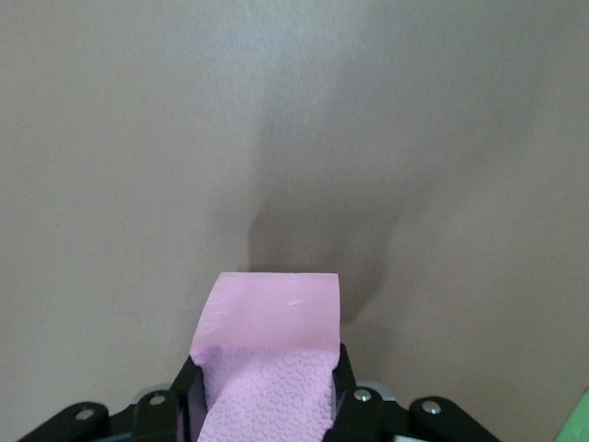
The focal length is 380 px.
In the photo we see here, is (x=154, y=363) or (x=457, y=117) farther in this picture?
(x=154, y=363)

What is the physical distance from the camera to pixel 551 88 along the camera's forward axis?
203 mm

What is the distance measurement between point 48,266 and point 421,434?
0.223m

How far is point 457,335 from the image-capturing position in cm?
23.2

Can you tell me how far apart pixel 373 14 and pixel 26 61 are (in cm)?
18.7

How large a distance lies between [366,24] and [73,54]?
0.157 m

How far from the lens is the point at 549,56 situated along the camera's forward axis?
20.0 centimetres

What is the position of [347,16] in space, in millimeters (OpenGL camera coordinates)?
(28, 107, -197)

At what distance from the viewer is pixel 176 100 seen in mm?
206

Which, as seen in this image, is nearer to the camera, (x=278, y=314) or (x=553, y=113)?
(x=278, y=314)

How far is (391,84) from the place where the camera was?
20.3 cm

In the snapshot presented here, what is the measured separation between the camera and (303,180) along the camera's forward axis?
214 millimetres

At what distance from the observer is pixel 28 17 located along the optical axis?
0.198 meters

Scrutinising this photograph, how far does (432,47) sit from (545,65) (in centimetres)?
6.2

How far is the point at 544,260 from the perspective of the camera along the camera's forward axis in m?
0.223

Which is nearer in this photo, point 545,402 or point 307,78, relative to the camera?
point 307,78

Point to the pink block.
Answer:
[274, 311]

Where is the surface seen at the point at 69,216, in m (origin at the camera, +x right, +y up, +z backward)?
(-0.131, 0.003, -0.219)
